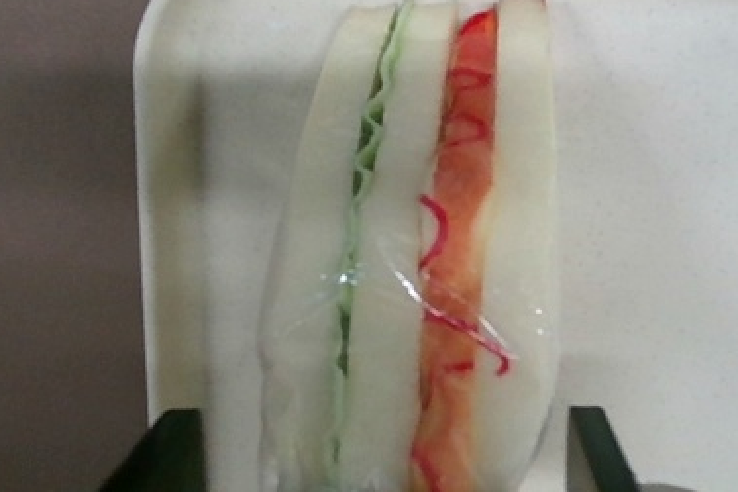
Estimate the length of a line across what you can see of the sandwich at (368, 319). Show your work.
Physical span ~ 5.5 cm
Edges: (265, 312), (559, 334)
Span in the image = sqrt((559 - 265)**2 + (334 - 312)**2) = 295 px
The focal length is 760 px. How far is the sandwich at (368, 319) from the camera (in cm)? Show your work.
Depth = focal length * physical span / span in the image = 760 * 5.5 / 295 = 14.2 cm
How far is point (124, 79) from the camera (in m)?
0.193
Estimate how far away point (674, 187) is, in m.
0.197
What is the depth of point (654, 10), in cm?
18.8
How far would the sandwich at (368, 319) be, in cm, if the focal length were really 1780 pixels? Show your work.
Depth = focal length * physical span / span in the image = 1780 * 5.5 / 295 = 33.2 cm
